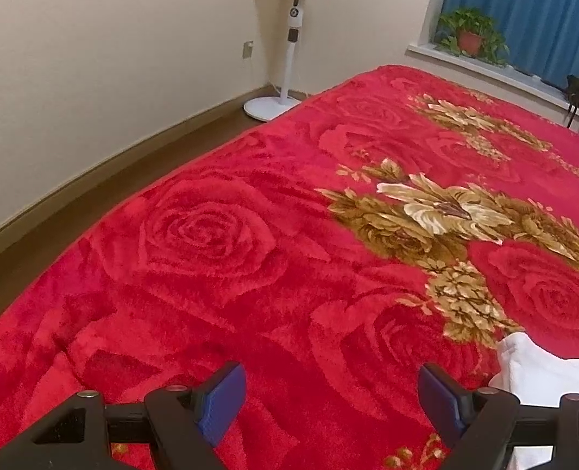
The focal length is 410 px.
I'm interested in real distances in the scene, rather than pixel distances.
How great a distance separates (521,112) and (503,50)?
3.199 feet

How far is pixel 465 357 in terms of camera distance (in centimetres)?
32.8

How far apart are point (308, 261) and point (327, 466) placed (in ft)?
0.702

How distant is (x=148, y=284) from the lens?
0.352 m

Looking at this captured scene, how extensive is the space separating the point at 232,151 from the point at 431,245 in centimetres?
32.5

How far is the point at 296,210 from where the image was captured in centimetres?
48.4

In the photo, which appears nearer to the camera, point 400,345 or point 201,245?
point 400,345

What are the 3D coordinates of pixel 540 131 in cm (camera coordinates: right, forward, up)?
(81.3, 112.2, 36.6)

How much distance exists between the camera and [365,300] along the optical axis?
14.70 inches

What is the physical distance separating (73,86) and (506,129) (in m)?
1.326

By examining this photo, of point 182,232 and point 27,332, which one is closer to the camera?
point 27,332

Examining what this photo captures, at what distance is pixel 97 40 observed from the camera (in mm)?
1107

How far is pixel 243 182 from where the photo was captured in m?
0.519

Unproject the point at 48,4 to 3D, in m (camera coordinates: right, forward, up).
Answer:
(-0.709, 0.867, 0.672)

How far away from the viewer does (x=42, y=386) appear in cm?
25.3

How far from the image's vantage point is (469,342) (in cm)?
34.4

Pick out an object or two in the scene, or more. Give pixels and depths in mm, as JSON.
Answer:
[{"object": "potted plant", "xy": [470, 32], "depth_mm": 1900}, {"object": "standing fan", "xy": [296, 13], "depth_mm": 1771}]
